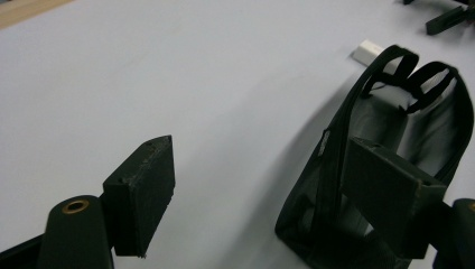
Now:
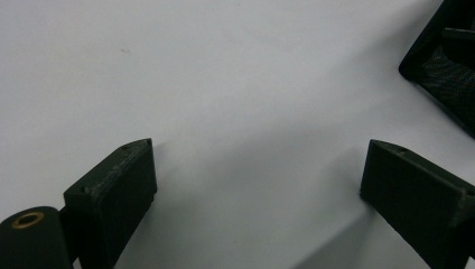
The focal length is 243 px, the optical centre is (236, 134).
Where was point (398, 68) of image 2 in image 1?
[276, 226]
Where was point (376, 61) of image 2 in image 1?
[261, 223]
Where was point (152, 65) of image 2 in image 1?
out of view
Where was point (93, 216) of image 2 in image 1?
on the gripper
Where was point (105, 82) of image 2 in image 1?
out of view
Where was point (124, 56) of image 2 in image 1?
out of view
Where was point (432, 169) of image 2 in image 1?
on the gripper
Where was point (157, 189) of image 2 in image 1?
on the gripper
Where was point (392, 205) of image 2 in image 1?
on the gripper
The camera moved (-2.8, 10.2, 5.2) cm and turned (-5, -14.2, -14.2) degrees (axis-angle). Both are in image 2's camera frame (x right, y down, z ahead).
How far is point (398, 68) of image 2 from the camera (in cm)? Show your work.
In image 1: (276, 226)
Lens distortion: small
Corrected for the turn = (276, 226) rotated by (5, 14.2, 14.2) degrees = (316, 222)
Parallax in y = 222 − 68 = 154 px
Pixels from centre = 222 − 134 = 88 px
Depth = (focal length × move down − pixels from centre × move ahead) ÷ parallax = (243 × 10.2 − 88 × 5.2) ÷ 154 = (2478.6 − 457.6) ÷ 154 = 2021 ÷ 154 = 13.1 cm
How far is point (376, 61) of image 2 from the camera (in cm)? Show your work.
In image 1: (261, 223)
Lens distortion: small
Corrected for the turn = (261, 223) rotated by (5, 14.2, 14.2) degrees = (301, 214)
Parallax in y = 214 − 61 = 153 px
Pixels from centre = 214 − 134 = 80 px
Depth = (focal length × move down − pixels from centre × move ahead) ÷ parallax = (243 × 10.2 − 80 × 5.2) ÷ 153 = (2478.6 − 416) ÷ 153 = 2062.6 ÷ 153 = 13.5 cm
